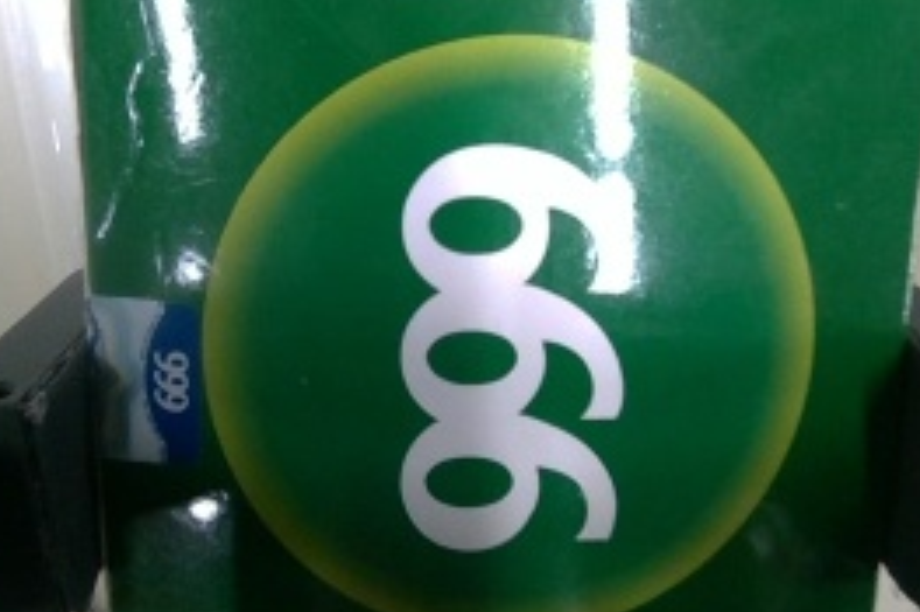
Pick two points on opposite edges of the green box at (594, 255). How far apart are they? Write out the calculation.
True size ≈ 7.7 cm
Opposite edges: (89, 255), (907, 255)
Size in the image = 907 - 89 = 818 px
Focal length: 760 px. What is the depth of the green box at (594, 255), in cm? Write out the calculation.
Distance from the camera = focal length × true size / size in the image = 760 × 7.7 / 818 = 7.2 cm
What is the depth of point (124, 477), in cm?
7.3
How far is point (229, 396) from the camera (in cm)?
7.1
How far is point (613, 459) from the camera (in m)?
0.072
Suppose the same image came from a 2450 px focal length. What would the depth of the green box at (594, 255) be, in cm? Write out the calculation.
Distance from the camera = focal length × true size / size in the image = 2450 × 7.7 / 818 = 23.1 cm
